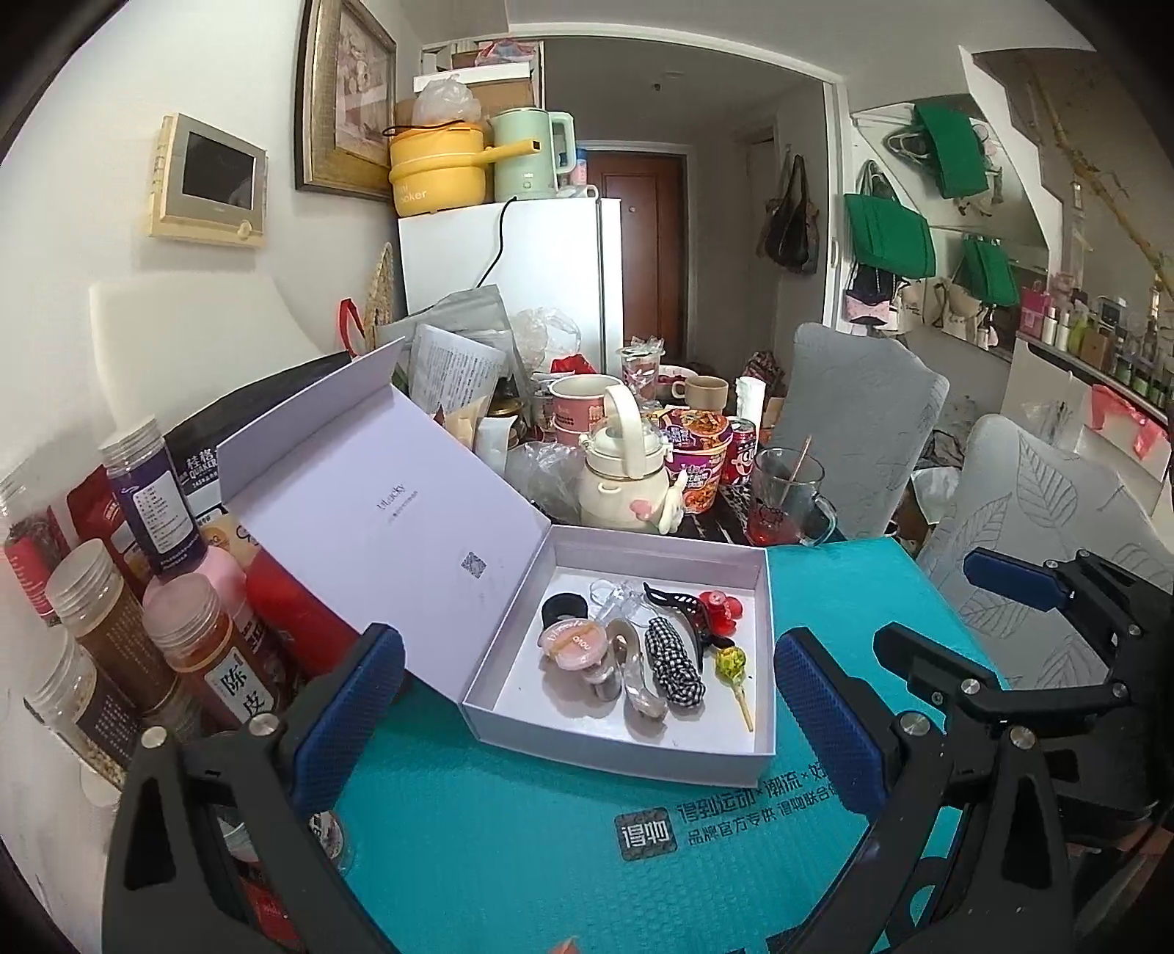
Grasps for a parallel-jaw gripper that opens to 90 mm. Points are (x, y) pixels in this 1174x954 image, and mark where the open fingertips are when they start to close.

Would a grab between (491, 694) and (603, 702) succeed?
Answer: No

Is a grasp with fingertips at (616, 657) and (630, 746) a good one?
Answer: No

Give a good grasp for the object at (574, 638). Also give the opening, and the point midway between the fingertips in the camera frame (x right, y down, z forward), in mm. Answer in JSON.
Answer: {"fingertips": [[571, 704], [646, 643]], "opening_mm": 87, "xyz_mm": [21, 144, 348]}

